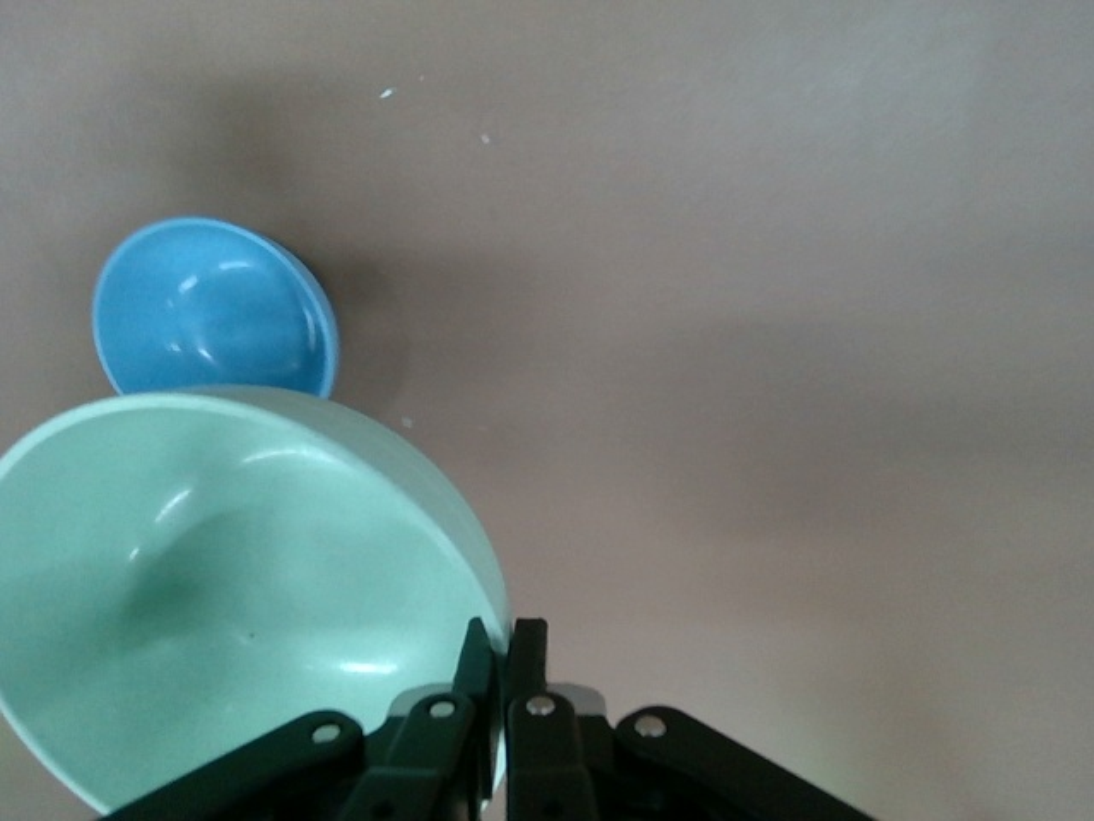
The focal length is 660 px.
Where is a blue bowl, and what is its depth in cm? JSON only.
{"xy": [202, 303], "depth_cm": 37.2}
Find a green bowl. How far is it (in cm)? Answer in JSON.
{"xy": [233, 560], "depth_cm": 18.9}
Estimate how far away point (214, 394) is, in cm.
13.5
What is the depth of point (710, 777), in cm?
9.6
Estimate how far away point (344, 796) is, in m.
0.105
